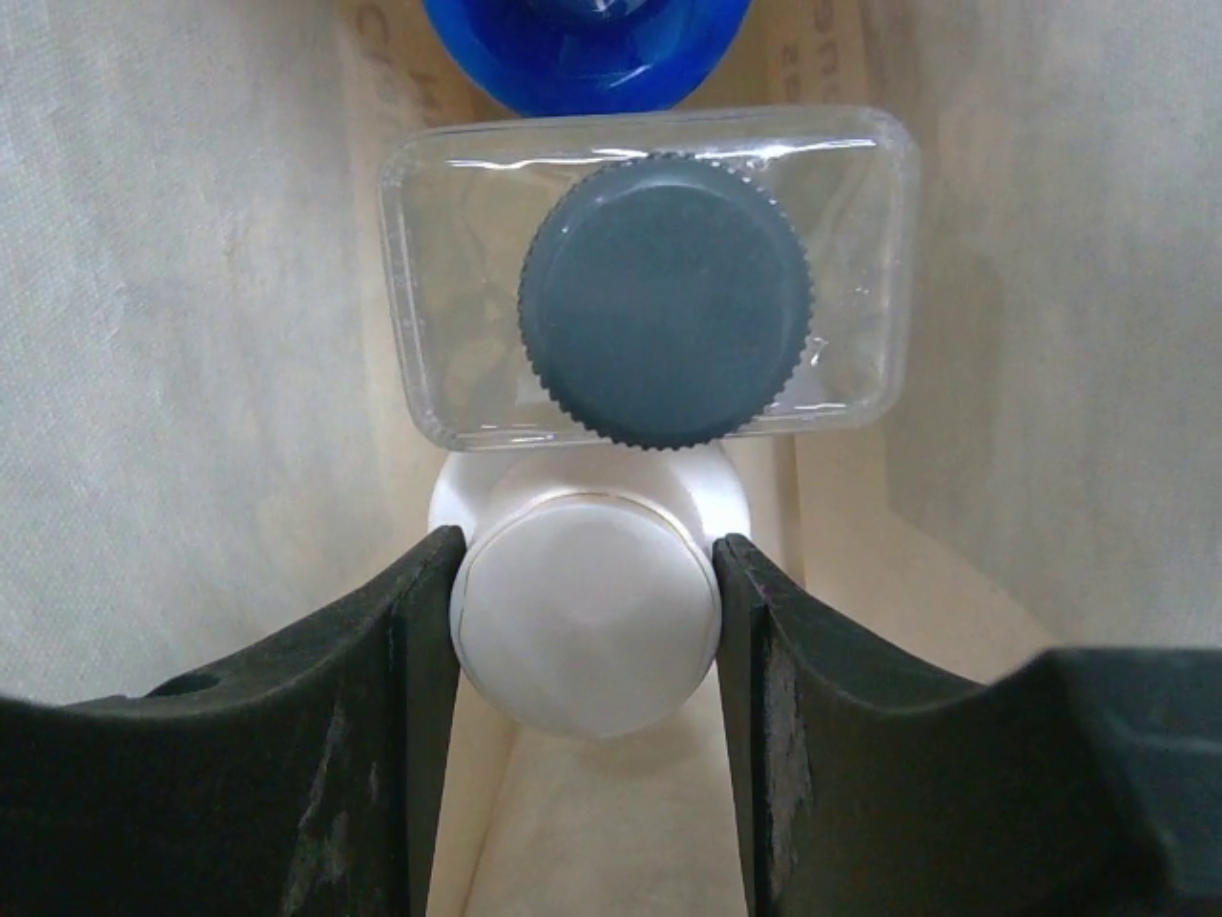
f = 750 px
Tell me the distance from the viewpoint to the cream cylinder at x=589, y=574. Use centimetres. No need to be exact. 12 centimetres.
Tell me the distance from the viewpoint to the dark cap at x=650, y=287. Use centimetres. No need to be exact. 9 centimetres.
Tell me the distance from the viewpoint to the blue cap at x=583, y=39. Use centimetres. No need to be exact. 11 centimetres.
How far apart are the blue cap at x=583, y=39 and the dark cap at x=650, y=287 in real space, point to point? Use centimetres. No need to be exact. 5 centimetres.
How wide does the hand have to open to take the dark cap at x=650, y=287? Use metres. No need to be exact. 0.03 metres.
